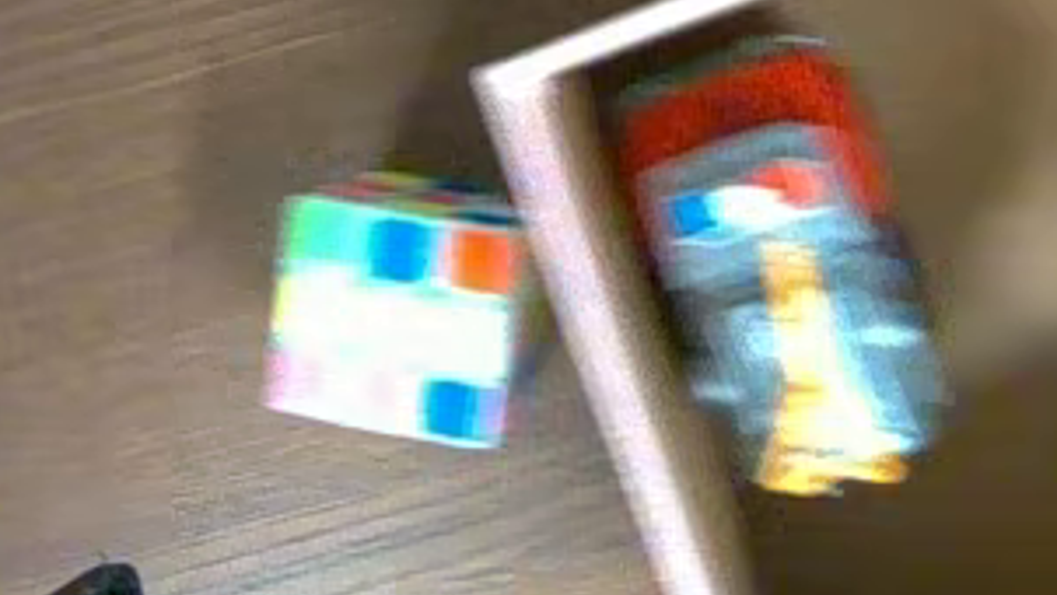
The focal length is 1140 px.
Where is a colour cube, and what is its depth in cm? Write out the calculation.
Pixel: (404, 285)
Edge pixels: (279, 283), (523, 327)
Apparent size = √((523 − 279)² + (327 − 283)²) = 248 px
Physical size ≈ 6.2 cm
Depth = focal length × physical size ÷ apparent size = 1140 × 6.2 ÷ 248 = 28.5 cm
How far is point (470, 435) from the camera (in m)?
0.282
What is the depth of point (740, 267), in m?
0.247
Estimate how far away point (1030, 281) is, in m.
0.314
